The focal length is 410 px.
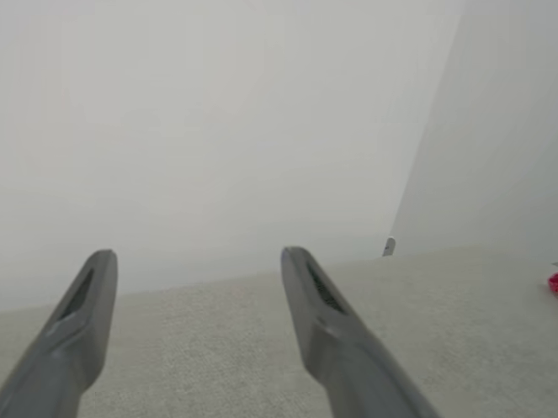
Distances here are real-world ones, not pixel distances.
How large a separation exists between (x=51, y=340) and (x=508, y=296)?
0.45 m

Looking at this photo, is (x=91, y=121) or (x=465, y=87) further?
(x=465, y=87)

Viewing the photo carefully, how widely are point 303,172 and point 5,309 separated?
1.354ft

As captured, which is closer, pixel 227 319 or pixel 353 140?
pixel 227 319

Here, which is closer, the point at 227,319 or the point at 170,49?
the point at 227,319

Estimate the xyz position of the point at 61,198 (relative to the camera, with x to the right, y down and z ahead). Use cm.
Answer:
(-23.2, -1.2, 41.2)

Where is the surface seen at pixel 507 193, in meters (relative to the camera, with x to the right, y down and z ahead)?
(0.460, -0.035, 0.934)

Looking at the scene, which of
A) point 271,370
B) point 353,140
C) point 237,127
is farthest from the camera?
point 353,140

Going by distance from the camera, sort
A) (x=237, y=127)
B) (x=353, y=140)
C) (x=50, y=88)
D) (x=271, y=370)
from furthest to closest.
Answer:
(x=353, y=140), (x=237, y=127), (x=50, y=88), (x=271, y=370)

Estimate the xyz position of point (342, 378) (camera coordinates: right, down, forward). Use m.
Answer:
(0.010, 0.027, 0.070)

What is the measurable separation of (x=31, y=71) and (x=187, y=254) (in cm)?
28.7

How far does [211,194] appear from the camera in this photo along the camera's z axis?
1.707 ft

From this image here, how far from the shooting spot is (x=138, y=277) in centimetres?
50.5

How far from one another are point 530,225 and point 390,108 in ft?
1.99

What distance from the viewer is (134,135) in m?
0.43

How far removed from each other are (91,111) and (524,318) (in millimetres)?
450

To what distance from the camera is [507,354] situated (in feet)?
1.16

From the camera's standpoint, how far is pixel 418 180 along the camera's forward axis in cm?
75.1

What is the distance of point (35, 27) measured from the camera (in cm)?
33.8

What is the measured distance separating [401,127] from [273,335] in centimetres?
44.8

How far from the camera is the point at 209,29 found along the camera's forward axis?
43.6 centimetres

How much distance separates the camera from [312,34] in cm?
51.4

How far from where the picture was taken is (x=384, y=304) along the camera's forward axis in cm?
39.2
